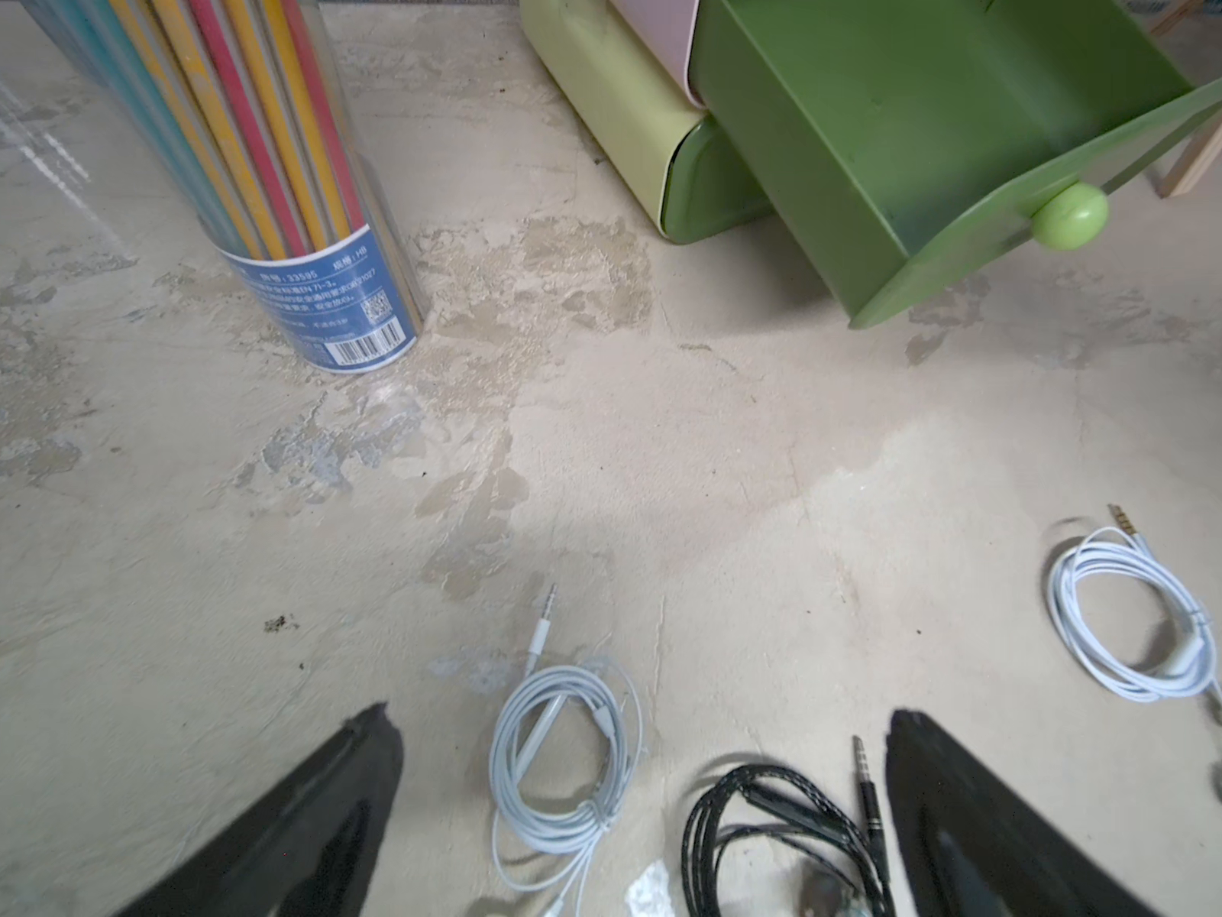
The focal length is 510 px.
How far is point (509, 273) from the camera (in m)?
0.285
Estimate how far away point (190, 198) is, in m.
0.169
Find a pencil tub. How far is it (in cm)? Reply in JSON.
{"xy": [215, 74], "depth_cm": 13.9}
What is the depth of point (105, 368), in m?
0.237
